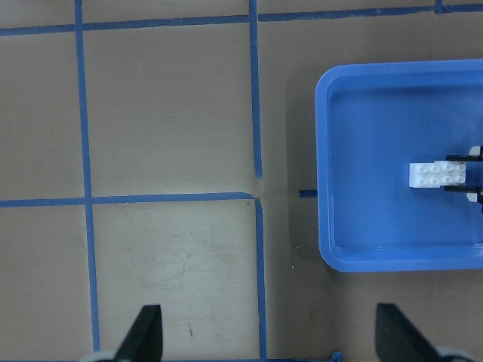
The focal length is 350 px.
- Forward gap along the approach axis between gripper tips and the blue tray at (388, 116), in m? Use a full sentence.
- The forward distance from the fingertips along the gripper's pointing direction to the blue tray at (388, 116) is 0.327 meters.
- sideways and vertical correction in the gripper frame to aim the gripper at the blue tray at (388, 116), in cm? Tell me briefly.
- Move 18.0 centimeters to the right and 11.0 centimeters up.
